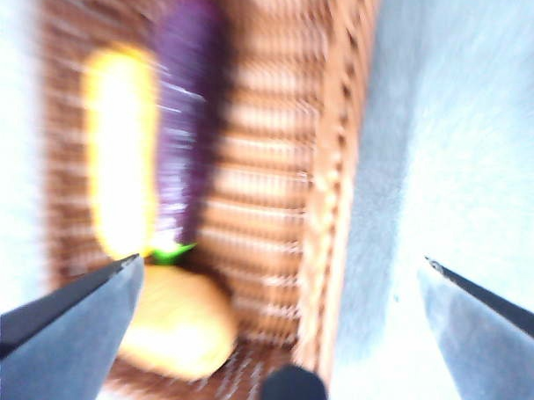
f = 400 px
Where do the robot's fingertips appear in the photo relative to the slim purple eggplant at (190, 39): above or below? Below
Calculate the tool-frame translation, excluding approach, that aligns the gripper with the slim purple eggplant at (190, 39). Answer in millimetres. left: 50 and up: 70
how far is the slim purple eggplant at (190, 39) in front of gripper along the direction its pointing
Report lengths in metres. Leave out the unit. 0.112
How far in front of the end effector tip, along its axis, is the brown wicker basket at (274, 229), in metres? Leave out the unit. 0.125
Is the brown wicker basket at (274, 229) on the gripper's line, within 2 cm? No
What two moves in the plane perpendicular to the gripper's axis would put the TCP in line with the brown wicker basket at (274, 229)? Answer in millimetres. left: 9 and down: 45
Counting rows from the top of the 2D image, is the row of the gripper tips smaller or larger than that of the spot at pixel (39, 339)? Smaller
